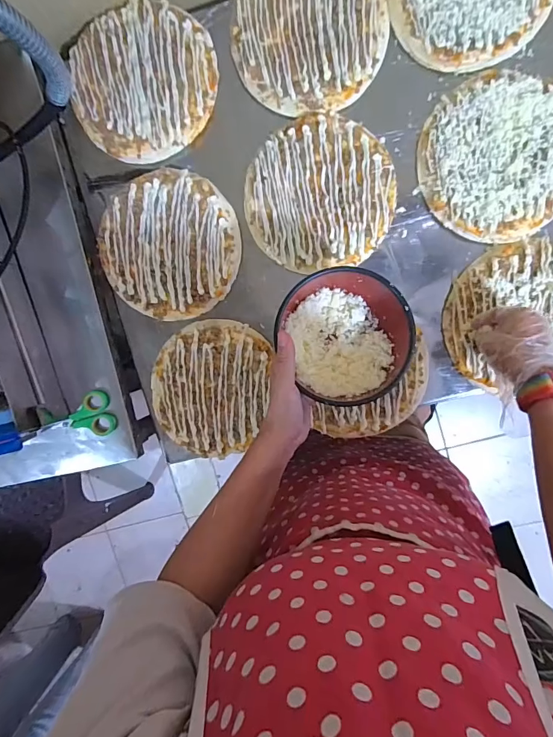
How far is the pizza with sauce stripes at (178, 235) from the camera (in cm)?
56.7
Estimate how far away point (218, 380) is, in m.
0.58
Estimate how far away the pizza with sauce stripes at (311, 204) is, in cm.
53.2
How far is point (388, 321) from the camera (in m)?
0.41
